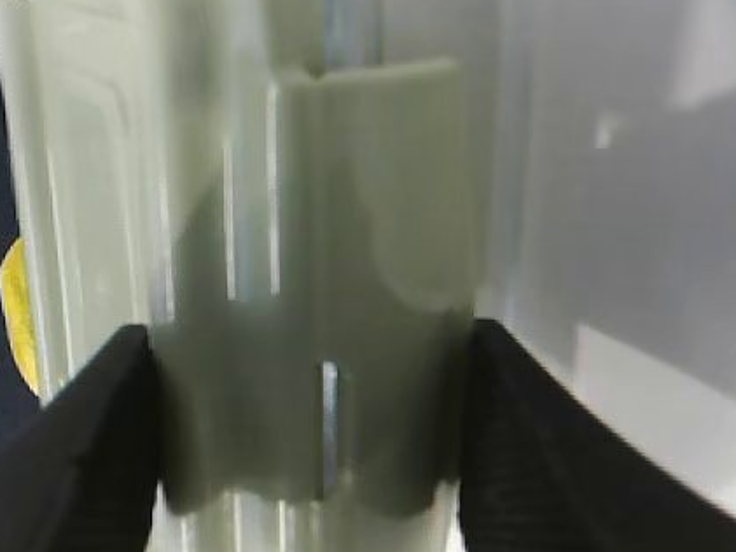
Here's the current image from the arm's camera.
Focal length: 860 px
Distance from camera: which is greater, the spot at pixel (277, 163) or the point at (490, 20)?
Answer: It's the point at (490, 20).
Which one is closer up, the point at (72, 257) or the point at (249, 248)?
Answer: Pretty sure it's the point at (249, 248).
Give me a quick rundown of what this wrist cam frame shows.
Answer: It's a blurry close-up with two dark gripper fingers coming in from the bottom corners around a pale grey-green object. Ridged, pale greenish surfaces are on the left, with a bit of yellow against something dark at the far left edge. The right side is mostly a plain light grey surface with shadows and brighter patches.
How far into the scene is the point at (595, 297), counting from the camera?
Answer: Close to 5.2 in.
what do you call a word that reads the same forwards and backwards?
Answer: It's called a palindrome, like "level".
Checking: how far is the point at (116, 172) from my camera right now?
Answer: It's roughly 4.7 in from the lens.
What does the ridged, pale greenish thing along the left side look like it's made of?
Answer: It looks like translucent or pale plastic, judging by the moulded ridges and shiny highlights, though the blur makes it hard to be certain.
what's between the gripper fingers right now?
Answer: A blurry, pale grey-green blocky object
